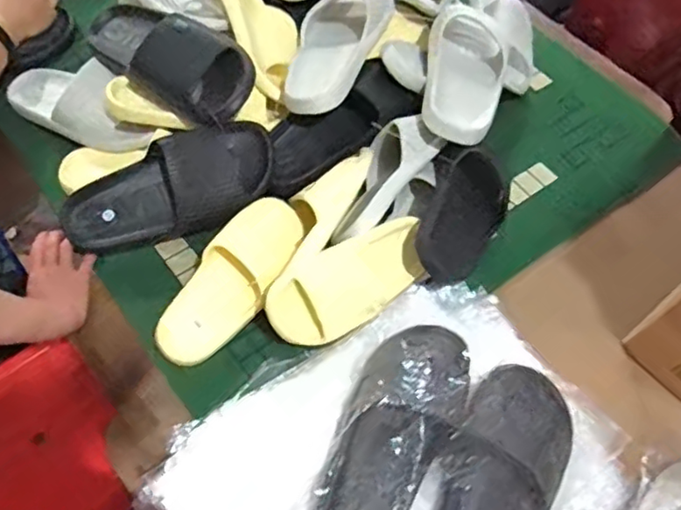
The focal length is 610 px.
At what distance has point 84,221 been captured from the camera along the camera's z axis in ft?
2.466

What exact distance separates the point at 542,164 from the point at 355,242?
34.9cm

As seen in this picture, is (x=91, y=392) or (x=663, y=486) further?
(x=91, y=392)

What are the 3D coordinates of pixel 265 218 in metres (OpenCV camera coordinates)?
(-0.092, -0.043, 0.744)

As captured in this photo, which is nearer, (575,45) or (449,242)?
(449,242)

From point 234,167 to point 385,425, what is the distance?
0.370m

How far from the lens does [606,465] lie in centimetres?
64.8

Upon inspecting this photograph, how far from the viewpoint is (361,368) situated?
0.686 metres

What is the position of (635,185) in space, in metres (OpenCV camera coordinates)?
(0.428, -0.097, 0.923)

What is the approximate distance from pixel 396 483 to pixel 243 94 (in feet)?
1.576

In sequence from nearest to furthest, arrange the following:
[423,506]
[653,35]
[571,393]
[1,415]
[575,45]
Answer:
[423,506] < [571,393] < [1,415] < [575,45] < [653,35]

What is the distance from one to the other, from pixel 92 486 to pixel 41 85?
23.33 inches

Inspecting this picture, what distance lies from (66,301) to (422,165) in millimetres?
471

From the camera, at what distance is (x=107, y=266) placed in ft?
2.496

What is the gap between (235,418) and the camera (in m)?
0.667

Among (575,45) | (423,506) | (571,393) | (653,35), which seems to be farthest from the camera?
(653,35)

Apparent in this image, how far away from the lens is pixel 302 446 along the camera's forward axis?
2.136 ft

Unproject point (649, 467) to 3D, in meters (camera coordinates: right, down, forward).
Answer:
(0.343, 0.237, 0.671)

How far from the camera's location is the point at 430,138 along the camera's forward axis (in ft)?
2.648

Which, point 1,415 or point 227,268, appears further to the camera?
point 1,415

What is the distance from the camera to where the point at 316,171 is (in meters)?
0.809

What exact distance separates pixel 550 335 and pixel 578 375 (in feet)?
0.209

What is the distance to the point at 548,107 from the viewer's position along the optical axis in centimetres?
97.8
